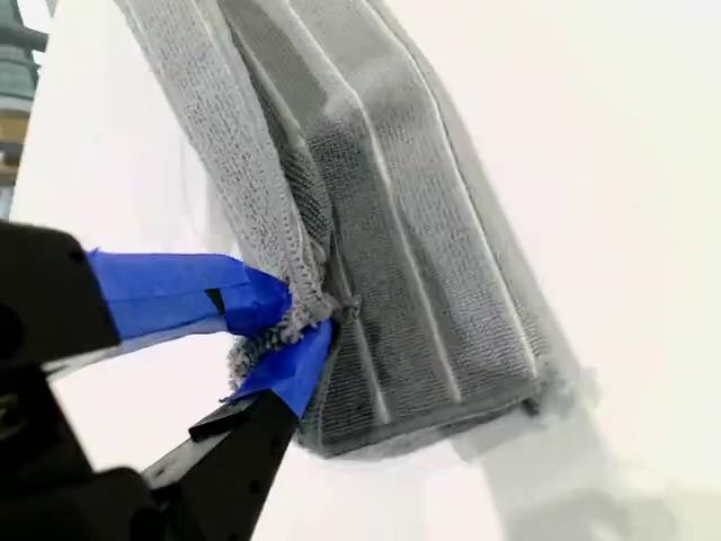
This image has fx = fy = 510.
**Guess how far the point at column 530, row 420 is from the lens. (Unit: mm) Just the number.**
166

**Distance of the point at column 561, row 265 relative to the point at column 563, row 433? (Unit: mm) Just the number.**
53

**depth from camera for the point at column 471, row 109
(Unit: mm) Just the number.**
184

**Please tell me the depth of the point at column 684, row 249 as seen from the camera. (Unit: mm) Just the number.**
143

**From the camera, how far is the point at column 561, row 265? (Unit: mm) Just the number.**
163

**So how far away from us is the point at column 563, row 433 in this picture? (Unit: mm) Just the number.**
160

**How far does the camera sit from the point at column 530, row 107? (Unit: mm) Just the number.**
172

